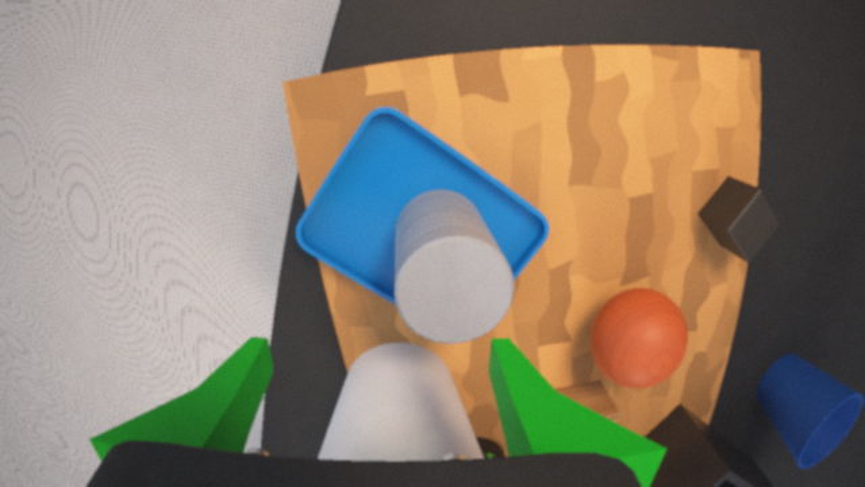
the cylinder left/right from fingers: right: 24 millimeters
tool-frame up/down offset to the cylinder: up: 17 millimeters
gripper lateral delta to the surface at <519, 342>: right: 74 millimeters
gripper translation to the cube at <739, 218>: right: 189 millimeters, up: 22 millimeters and forward: 72 millimeters
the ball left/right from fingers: right: 123 millimeters
